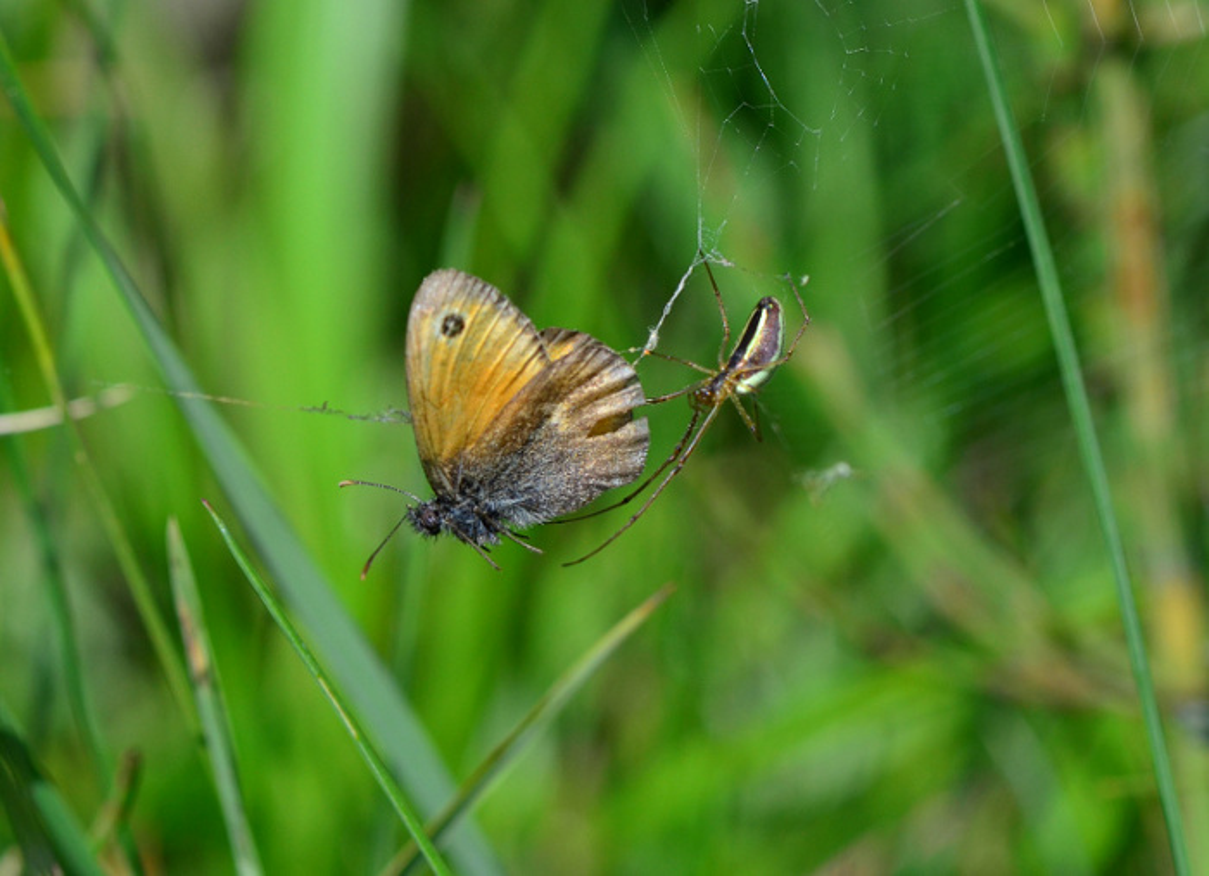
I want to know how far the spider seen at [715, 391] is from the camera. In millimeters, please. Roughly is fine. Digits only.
115

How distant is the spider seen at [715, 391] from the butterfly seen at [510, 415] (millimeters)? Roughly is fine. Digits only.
16

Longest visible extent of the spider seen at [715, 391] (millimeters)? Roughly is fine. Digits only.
26

